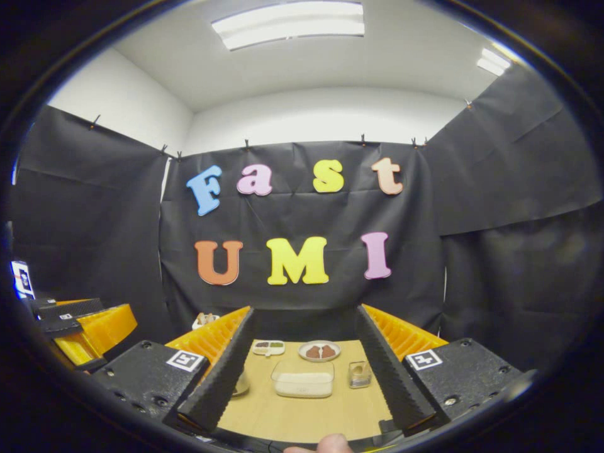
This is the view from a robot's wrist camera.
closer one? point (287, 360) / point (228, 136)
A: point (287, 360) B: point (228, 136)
A: point (287, 360)
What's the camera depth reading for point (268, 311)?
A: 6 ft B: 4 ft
B: 4 ft
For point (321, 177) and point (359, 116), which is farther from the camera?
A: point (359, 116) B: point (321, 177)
A: point (359, 116)
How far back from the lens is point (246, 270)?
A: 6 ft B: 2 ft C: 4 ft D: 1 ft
C: 4 ft
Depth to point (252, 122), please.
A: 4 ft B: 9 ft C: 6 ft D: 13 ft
C: 6 ft
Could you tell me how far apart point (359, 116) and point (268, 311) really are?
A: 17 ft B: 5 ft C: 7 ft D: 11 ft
C: 7 ft
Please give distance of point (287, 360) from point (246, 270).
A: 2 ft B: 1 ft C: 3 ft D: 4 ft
A: 2 ft
